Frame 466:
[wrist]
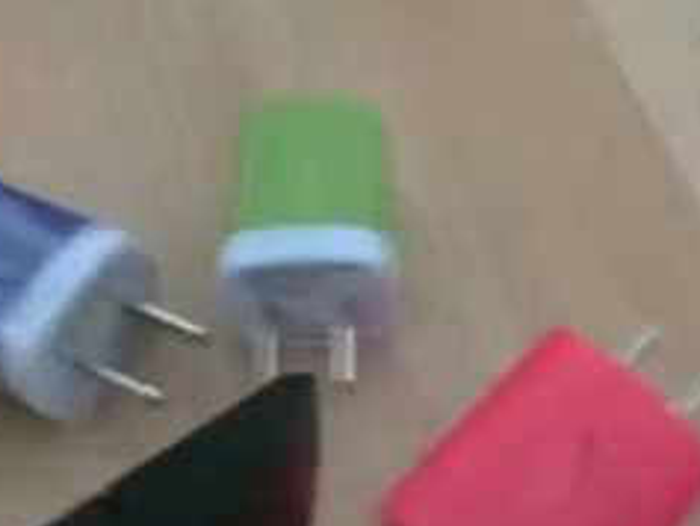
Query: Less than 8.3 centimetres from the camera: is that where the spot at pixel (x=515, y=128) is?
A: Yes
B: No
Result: B
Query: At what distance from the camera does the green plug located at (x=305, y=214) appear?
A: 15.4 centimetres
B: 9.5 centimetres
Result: A
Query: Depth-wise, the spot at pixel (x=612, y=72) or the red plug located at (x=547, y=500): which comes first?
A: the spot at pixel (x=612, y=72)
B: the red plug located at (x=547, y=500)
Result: B
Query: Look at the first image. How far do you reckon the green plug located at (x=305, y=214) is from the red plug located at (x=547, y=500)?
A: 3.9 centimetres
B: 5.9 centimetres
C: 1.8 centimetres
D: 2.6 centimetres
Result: B
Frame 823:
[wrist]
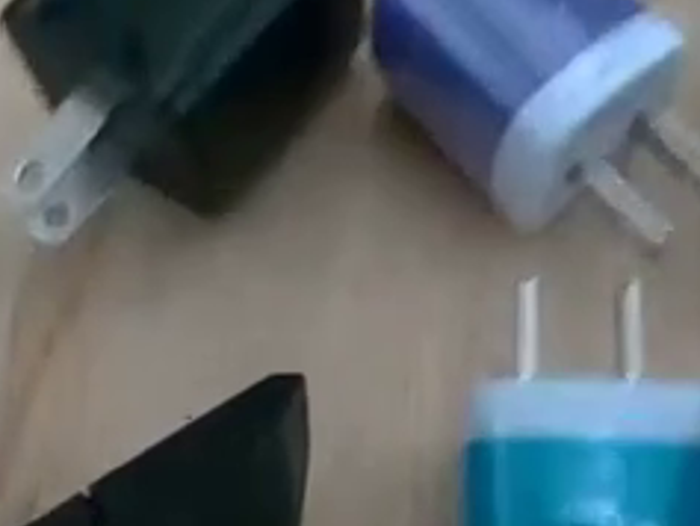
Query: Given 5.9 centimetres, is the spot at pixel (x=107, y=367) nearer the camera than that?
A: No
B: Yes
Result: A
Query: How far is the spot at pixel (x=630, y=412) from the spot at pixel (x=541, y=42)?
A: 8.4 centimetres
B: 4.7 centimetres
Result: B
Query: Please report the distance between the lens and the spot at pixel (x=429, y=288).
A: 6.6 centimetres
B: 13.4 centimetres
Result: B
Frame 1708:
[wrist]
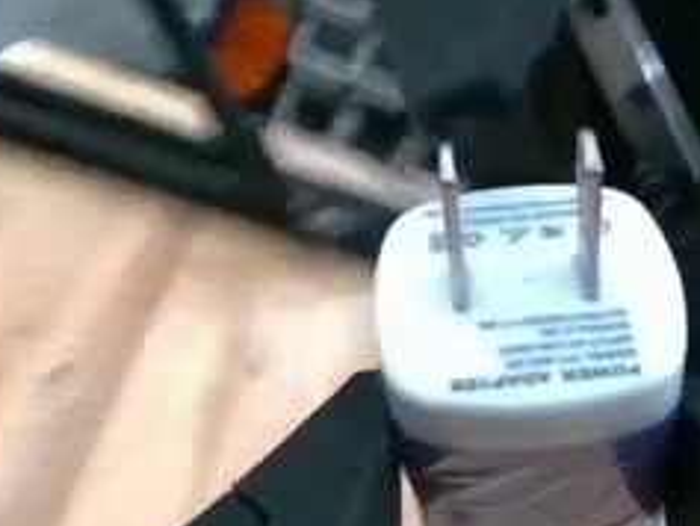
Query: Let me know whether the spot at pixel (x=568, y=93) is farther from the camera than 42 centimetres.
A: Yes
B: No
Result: B
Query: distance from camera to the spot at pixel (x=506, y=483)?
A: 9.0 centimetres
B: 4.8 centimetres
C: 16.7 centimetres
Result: A
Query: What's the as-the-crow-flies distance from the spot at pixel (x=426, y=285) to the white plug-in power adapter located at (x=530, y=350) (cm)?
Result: 1.2 centimetres
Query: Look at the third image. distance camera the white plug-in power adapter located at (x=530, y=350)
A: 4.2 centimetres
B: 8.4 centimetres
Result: B
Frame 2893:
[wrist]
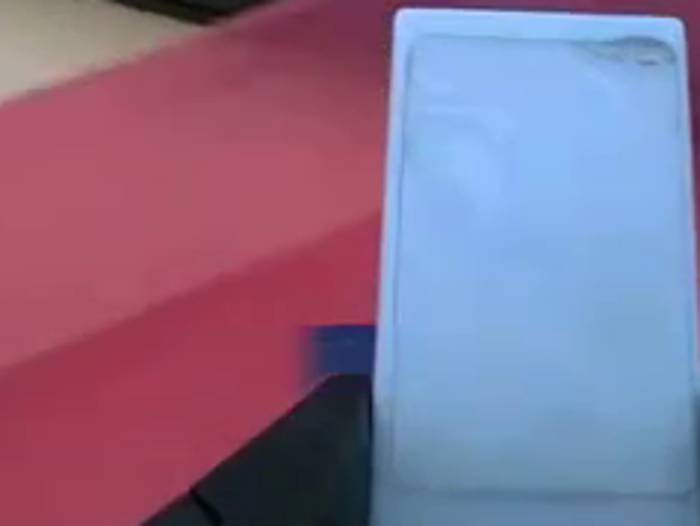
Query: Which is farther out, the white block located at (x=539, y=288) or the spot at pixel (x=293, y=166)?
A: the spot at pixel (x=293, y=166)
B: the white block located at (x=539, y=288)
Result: A
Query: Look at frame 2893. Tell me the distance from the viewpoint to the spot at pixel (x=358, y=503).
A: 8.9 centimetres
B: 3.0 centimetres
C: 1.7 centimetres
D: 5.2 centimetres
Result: A
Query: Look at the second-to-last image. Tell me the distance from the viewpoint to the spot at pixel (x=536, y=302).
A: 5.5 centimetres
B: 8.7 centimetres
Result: B
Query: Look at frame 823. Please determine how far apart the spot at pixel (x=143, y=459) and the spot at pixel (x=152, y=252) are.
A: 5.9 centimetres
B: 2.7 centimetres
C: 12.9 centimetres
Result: A
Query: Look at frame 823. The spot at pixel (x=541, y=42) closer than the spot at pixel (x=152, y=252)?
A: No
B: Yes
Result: B
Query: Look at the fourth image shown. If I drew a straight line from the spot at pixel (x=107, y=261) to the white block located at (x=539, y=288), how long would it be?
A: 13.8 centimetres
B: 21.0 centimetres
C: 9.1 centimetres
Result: A
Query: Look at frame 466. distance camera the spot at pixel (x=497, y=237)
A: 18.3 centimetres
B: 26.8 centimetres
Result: A
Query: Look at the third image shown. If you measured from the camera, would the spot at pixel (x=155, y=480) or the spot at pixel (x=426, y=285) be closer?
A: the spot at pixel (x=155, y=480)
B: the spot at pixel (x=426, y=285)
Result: B
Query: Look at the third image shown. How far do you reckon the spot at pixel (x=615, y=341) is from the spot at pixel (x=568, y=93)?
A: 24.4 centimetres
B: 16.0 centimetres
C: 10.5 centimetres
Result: C
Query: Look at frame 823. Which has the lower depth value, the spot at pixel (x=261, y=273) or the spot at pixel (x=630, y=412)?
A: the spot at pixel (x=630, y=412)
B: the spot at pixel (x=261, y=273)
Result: A
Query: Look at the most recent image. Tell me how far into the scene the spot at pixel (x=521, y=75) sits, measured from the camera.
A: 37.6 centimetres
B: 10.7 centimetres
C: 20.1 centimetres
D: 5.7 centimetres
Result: B
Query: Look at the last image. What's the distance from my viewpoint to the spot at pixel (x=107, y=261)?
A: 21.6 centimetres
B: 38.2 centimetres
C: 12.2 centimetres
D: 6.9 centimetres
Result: A
